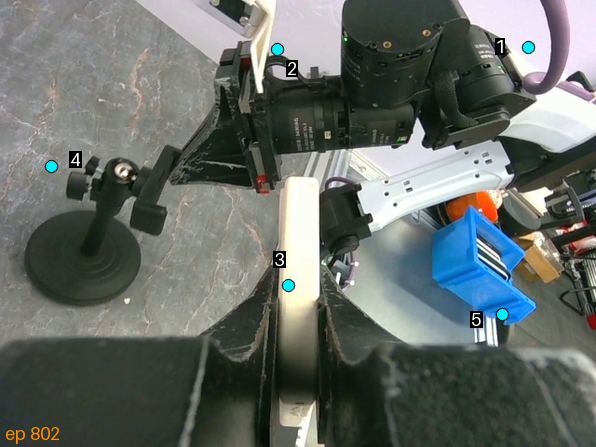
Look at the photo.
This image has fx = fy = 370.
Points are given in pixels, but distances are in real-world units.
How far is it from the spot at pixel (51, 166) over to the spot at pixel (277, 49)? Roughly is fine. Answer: That's roughly 17 inches.
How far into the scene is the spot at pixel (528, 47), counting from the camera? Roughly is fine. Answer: 23 inches.
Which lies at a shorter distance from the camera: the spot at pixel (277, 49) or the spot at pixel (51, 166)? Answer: The closer one is the spot at pixel (51, 166).
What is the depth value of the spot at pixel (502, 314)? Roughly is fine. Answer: The spot at pixel (502, 314) sits about 32 inches away.
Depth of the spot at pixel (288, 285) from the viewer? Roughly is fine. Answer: Maybe 4 inches.
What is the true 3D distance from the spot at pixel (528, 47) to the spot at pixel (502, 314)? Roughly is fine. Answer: It's about 21 inches.
